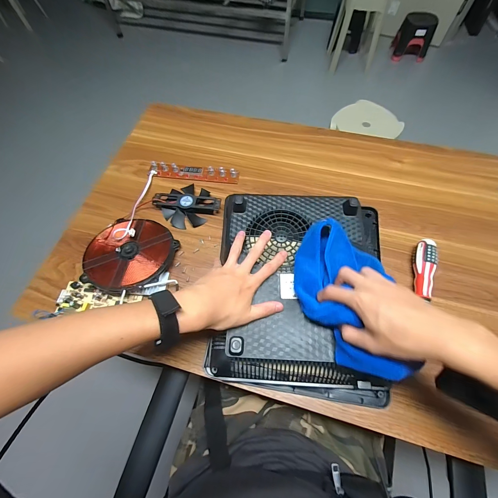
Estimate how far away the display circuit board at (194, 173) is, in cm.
56.7
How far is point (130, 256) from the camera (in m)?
0.457
